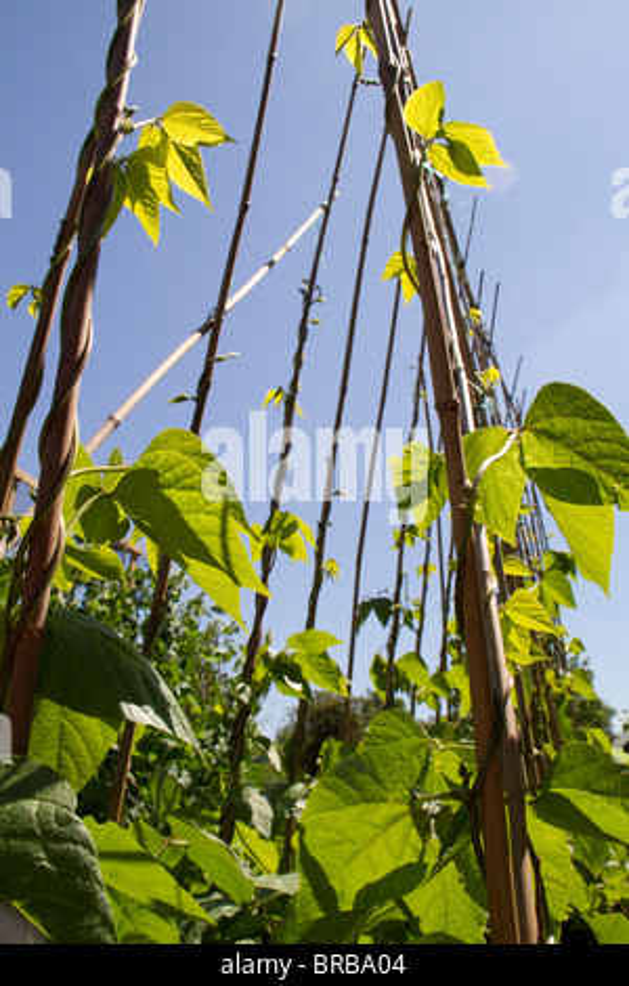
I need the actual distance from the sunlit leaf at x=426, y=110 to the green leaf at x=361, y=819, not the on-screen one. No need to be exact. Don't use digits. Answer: Five hundred six millimetres
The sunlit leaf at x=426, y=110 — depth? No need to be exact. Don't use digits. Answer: Six hundred eighty-two millimetres
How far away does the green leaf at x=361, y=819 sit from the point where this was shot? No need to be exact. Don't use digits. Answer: Five hundred seventy-four millimetres
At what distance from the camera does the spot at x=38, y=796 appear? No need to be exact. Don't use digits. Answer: Four hundred fifty-four millimetres
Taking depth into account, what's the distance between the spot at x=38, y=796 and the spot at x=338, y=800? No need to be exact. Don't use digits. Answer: One hundred ninety-seven millimetres
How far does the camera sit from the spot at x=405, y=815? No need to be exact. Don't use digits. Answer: Five hundred seventy-nine millimetres
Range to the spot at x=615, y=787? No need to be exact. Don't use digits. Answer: Five hundred seventy-seven millimetres
